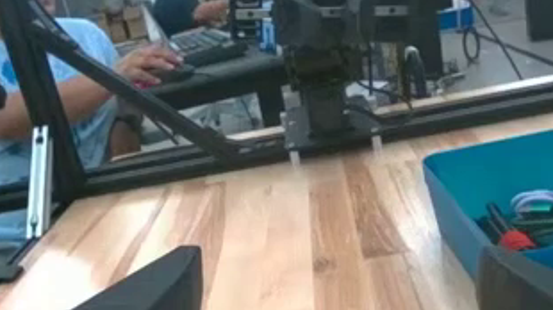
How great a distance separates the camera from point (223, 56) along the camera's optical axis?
50.08 inches

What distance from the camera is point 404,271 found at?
1.493 ft

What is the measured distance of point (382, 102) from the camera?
889 millimetres

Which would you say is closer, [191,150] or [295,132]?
[295,132]

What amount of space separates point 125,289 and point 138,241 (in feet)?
1.819

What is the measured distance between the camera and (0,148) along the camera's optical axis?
0.885m

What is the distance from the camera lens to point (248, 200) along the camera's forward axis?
66.6 cm

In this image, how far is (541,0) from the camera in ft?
14.582

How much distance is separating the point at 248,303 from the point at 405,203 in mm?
199

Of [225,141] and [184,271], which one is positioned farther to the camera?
[225,141]

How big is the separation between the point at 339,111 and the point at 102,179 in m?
0.337

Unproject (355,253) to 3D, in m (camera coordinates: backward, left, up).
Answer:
(-0.499, -0.069, -0.086)

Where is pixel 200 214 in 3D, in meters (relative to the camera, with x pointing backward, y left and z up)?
(-0.655, 0.085, -0.068)

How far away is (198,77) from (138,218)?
55.1 centimetres

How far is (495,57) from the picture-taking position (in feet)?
14.797

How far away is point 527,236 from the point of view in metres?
0.420

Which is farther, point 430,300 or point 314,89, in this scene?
point 314,89

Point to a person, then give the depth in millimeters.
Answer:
[82,111], 819 millimeters
